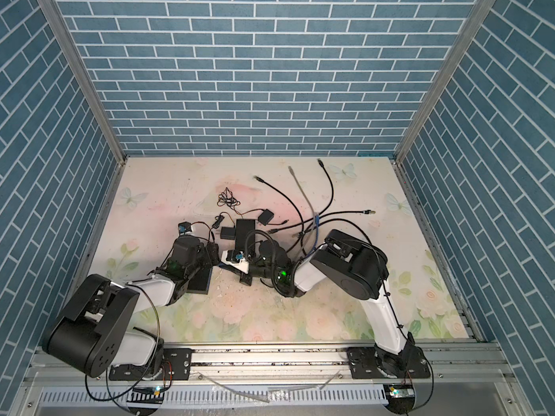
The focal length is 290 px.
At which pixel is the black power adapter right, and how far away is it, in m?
(267, 215), 1.036 m
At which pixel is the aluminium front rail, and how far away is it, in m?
(188, 365), 0.746 m
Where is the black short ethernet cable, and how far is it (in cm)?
(257, 178), 115.9 cm
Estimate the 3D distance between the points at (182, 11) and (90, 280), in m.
0.75
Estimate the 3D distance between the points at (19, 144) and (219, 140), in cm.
67.5
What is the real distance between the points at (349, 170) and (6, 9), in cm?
117.1
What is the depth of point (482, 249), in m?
0.84
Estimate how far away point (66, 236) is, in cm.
90.4
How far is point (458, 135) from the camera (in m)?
0.94
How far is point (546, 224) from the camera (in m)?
0.65
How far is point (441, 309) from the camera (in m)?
0.85
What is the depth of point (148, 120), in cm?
113.5
